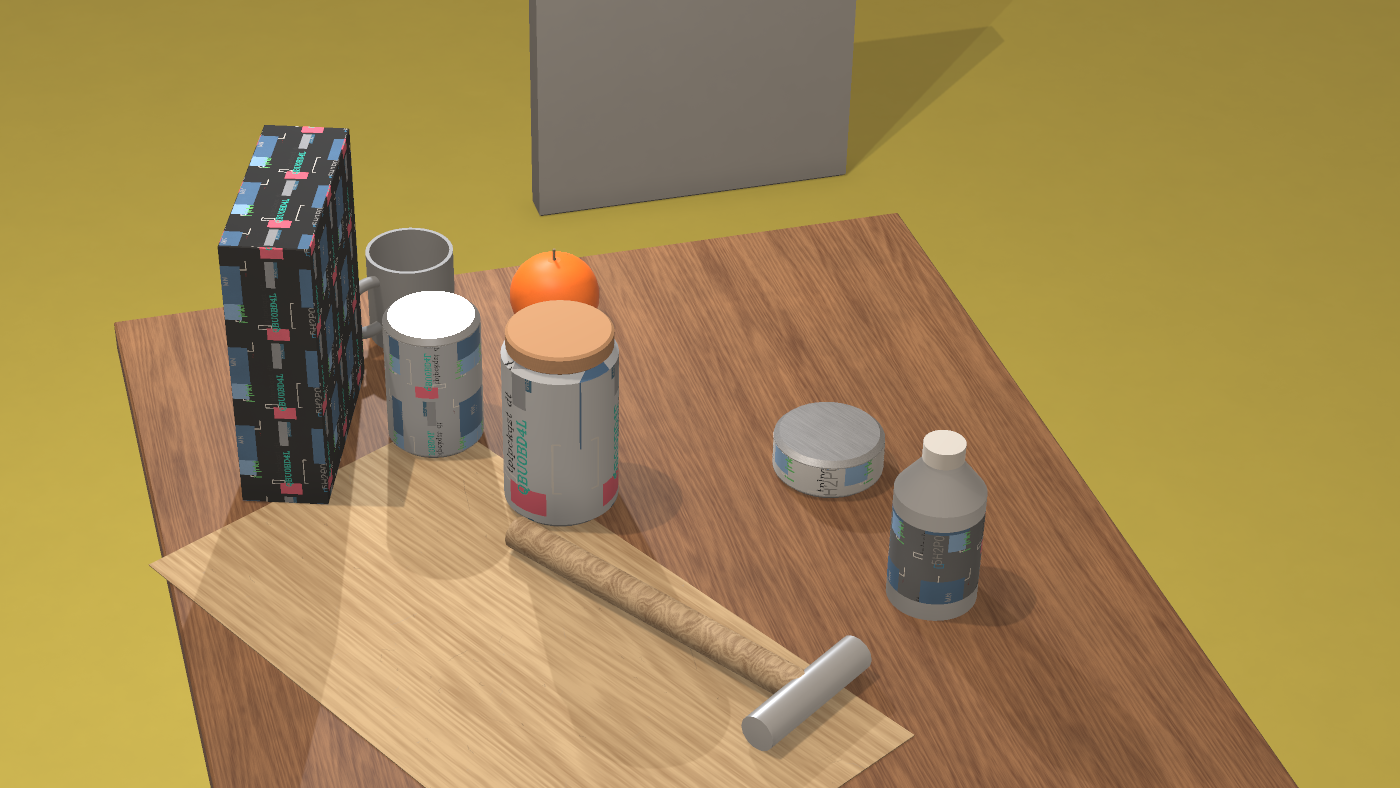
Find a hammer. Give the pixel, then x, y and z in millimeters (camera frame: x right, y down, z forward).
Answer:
(704,635), at (3, 167, 1809)

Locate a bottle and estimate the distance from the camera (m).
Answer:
[936,532], 1.818 m

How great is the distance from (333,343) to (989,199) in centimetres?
182.9

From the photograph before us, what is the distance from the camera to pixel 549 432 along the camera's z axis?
6.188ft

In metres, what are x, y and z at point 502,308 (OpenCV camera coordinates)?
(-0.165, -0.071, 2.185)

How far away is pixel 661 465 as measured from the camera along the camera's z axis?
2.01m

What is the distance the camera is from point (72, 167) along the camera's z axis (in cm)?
364.9

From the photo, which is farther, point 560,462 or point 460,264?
point 460,264

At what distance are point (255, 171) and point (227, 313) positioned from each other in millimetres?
119

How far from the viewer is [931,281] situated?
7.329ft

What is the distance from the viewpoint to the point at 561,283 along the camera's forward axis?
2107 mm

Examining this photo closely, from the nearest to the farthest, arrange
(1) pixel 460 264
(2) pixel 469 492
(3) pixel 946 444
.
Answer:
(3) pixel 946 444
(2) pixel 469 492
(1) pixel 460 264

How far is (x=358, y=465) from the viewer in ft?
6.56

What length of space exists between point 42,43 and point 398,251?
2.00 m

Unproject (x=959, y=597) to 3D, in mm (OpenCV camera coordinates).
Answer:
(184, 144, 1857)

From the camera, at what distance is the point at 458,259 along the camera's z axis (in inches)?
136.72

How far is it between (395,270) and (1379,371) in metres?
1.60

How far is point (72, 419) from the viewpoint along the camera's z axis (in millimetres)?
3156

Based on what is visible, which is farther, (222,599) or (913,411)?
(913,411)
